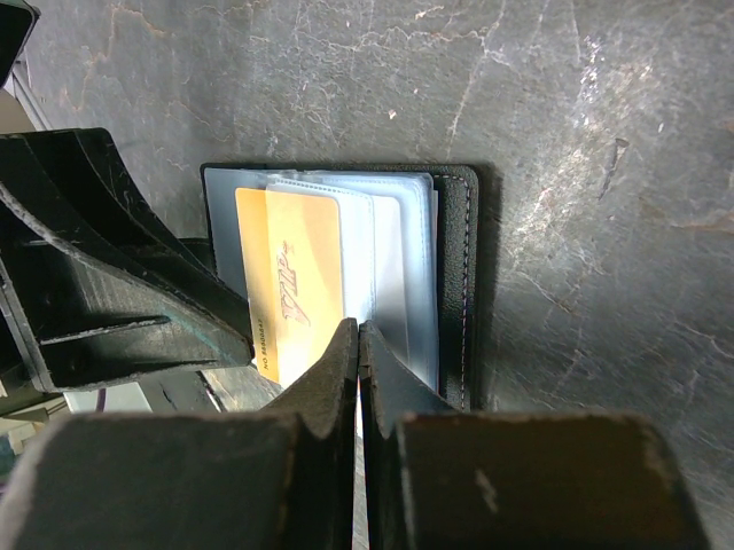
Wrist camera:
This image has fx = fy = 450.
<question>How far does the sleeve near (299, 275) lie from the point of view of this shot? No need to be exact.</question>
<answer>About 17 cm.</answer>
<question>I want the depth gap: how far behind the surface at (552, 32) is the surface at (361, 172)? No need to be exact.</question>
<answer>About 4 cm.</answer>
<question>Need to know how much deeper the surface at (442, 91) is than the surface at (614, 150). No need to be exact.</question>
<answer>About 3 cm.</answer>
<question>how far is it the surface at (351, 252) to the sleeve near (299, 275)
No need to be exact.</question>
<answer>About 3 cm.</answer>
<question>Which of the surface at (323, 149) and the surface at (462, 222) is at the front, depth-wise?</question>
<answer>The surface at (462, 222).</answer>
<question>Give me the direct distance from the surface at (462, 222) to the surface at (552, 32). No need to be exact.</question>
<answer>About 5 cm.</answer>
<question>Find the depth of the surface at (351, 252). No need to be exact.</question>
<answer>About 15 cm.</answer>
